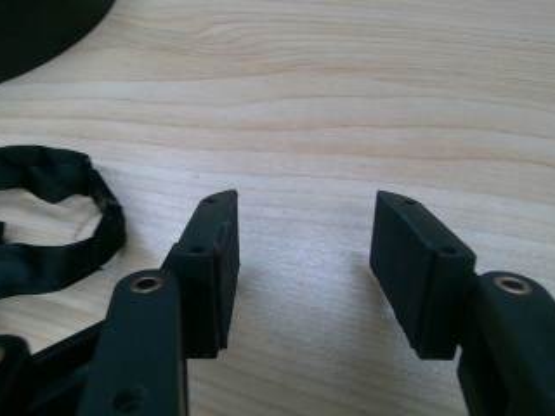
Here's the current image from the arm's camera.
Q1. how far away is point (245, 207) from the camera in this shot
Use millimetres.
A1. 127 mm

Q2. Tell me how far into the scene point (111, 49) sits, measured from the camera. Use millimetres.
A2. 170 mm

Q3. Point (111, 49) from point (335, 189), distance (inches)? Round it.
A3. 5 in

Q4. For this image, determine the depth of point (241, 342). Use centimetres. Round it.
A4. 10 cm

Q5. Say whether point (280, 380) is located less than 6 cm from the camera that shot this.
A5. No

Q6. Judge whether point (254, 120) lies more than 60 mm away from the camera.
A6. Yes

